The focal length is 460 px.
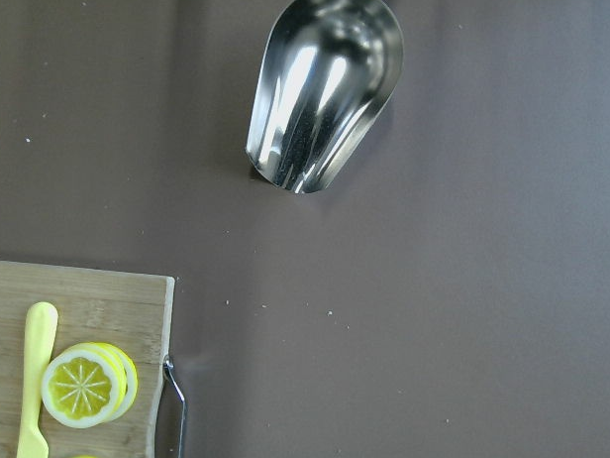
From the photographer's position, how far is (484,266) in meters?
0.355

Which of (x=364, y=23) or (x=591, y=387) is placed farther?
(x=591, y=387)

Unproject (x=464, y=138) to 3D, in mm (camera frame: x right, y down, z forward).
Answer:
(125, -71, 357)

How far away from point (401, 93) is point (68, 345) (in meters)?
0.319

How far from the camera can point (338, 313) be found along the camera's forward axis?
1.173 ft

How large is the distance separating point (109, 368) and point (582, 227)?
370 mm

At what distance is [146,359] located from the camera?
0.344 metres

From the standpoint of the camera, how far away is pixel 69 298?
346 mm

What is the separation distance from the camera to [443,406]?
354 millimetres

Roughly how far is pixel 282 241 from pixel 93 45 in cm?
21.9

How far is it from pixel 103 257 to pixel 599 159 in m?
0.395

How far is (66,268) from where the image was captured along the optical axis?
349mm

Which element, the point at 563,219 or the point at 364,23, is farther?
the point at 563,219

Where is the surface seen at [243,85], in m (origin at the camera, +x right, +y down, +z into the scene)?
(-0.049, -0.114, 0.363)

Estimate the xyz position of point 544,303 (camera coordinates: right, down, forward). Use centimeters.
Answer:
(18.4, 5.8, 35.3)

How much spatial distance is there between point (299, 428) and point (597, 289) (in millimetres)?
253

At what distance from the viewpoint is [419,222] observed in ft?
1.172

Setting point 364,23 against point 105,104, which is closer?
point 364,23

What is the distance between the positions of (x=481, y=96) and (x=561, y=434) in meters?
0.267

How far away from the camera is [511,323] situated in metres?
0.354

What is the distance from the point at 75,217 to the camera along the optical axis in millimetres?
364
